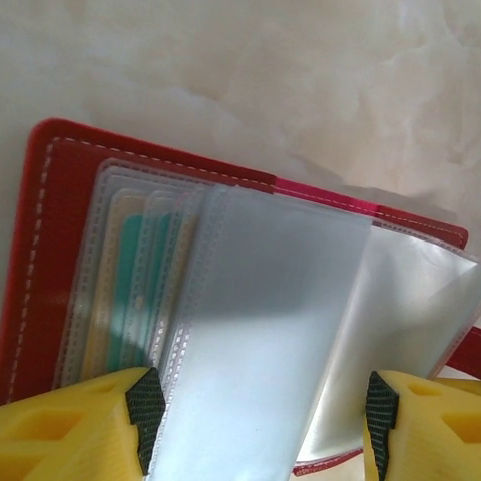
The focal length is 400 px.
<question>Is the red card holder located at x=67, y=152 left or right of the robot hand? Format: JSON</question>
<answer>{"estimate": "left"}</answer>
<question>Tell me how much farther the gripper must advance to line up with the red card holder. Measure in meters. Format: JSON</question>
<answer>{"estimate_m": 0.009}</answer>
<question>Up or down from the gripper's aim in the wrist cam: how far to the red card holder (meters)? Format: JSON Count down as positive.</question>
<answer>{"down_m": -0.054}</answer>
